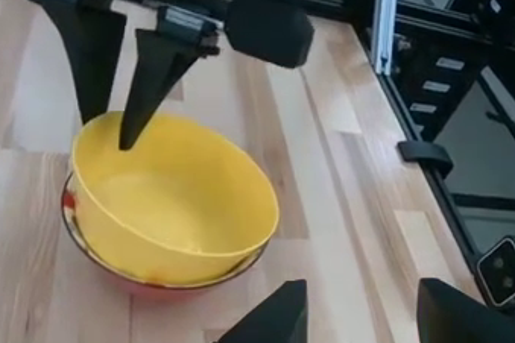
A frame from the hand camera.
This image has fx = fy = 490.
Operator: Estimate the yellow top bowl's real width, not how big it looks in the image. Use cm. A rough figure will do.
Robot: 11
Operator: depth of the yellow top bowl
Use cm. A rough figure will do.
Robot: 33
